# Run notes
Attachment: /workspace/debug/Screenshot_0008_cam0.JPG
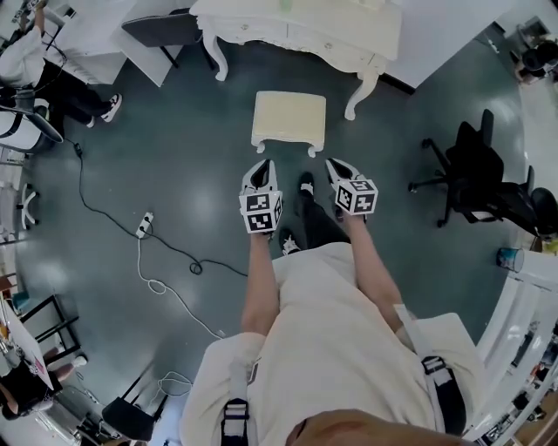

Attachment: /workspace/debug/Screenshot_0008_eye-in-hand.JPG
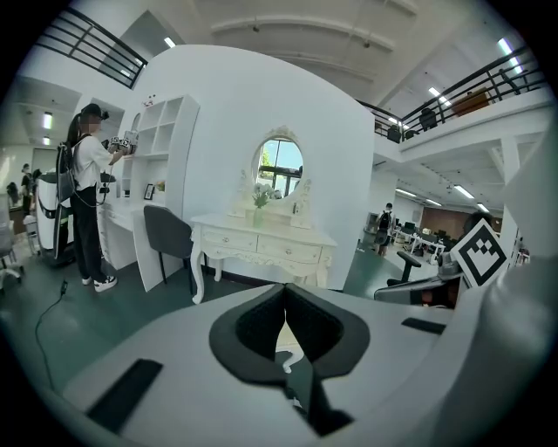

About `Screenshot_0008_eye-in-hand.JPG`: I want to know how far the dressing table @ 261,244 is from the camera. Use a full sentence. In camera coordinates, the dressing table @ 261,244 has a depth of 31.8 inches.
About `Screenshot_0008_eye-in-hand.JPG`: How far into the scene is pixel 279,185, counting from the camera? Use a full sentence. As far as I can tell, pixel 279,185 is 45.7 inches from the camera.
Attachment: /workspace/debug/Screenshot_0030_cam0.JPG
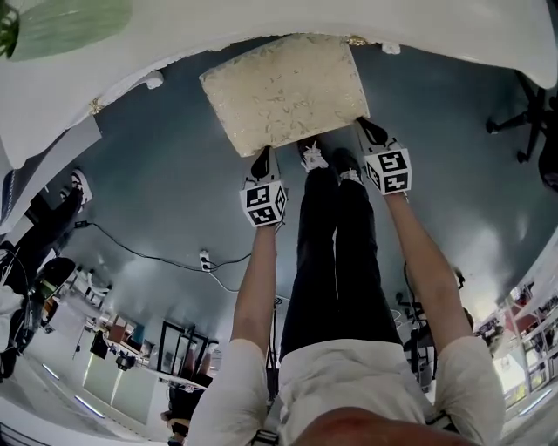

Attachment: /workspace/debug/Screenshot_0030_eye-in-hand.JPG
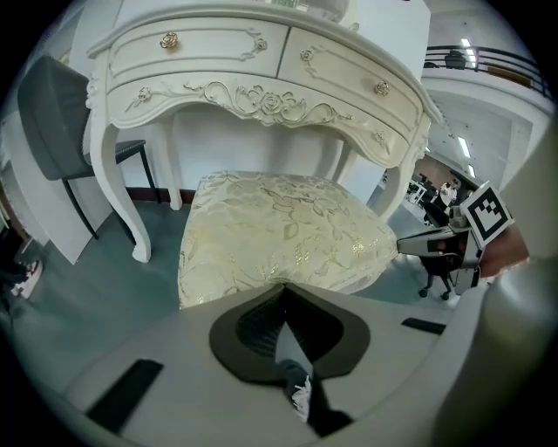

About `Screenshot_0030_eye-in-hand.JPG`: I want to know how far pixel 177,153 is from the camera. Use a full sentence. The distance between the camera and pixel 177,153 comes out to 21.6 inches.
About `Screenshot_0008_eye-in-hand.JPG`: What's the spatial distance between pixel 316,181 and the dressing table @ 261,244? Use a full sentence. As the crow flies, pixel 316,181 to the dressing table @ 261,244 is 28.8 inches.
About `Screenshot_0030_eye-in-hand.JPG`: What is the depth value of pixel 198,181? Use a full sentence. The photo places pixel 198,181 at a depth of 26.7 inches.
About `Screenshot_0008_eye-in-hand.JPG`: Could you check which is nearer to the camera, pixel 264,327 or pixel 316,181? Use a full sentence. Comparing how far pixel 264,327 and pixel 316,181 are from the camera, the nearer is pixel 264,327.
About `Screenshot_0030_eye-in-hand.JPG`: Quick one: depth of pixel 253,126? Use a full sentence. Pixel 253,126 is at a depth of 21.5 inches.
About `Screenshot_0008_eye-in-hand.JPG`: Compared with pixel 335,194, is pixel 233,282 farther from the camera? Yes.
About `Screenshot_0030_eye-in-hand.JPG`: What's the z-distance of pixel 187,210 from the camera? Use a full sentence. The distance between the lens and pixel 187,210 is 27.7 inches.
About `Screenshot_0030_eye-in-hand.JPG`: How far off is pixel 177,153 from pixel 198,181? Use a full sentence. The distance separating pixel 198,181 and pixel 177,153 is roughly 7.7 inches.
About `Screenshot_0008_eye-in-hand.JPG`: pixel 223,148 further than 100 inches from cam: No.
